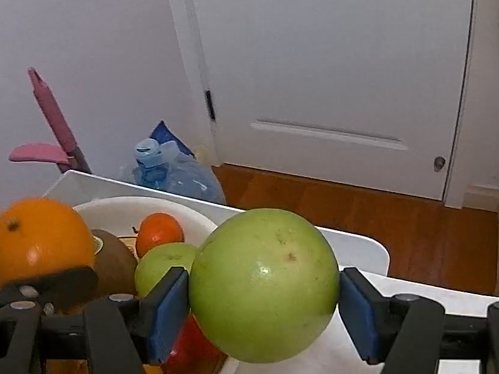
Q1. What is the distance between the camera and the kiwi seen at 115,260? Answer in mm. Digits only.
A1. 284

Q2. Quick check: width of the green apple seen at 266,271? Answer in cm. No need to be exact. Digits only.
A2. 5

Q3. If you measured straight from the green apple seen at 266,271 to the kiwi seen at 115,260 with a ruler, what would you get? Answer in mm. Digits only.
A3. 195

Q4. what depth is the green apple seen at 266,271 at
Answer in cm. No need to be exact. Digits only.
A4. 12

